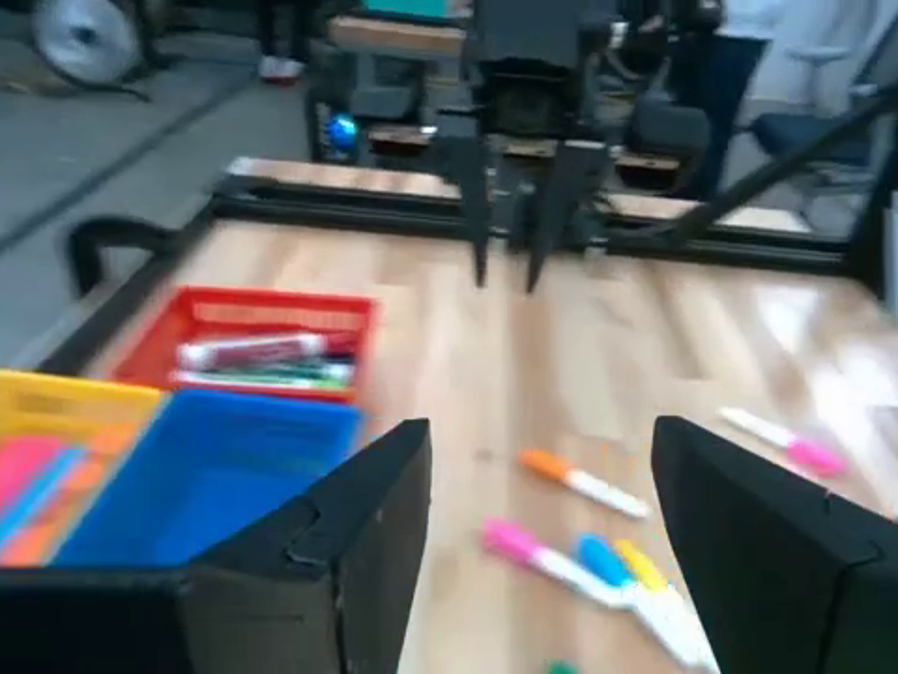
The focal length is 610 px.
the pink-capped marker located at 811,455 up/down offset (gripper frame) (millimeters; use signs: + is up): -169
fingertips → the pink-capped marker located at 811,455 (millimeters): 395
